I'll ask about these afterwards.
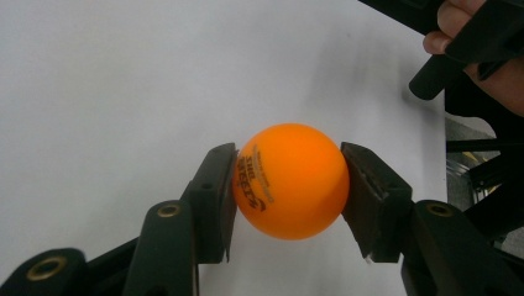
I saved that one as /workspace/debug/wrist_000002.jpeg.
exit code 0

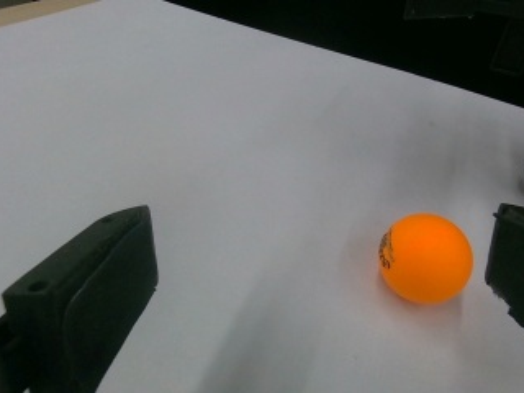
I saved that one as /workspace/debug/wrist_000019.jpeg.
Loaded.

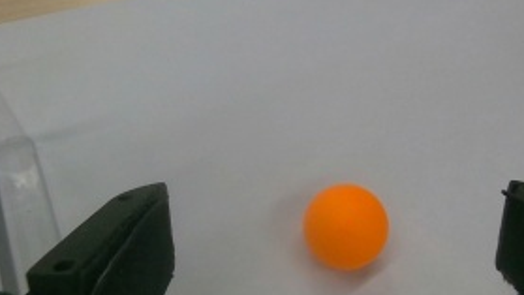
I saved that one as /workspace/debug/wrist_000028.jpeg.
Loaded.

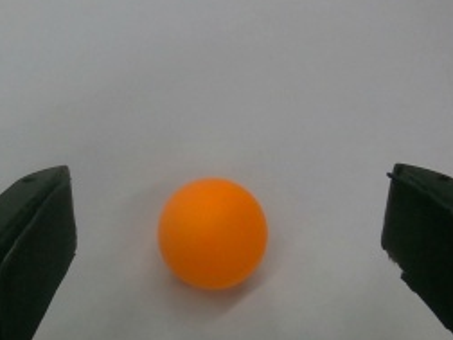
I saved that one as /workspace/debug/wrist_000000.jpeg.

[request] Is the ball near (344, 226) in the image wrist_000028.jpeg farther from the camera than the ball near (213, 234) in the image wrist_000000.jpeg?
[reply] yes
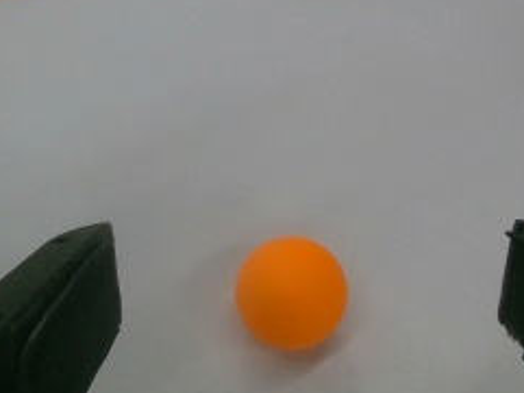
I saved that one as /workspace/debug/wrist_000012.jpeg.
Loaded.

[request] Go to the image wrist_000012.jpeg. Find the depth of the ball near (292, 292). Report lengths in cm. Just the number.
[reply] 15.6
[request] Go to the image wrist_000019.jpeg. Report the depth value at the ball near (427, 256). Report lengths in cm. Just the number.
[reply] 14.5
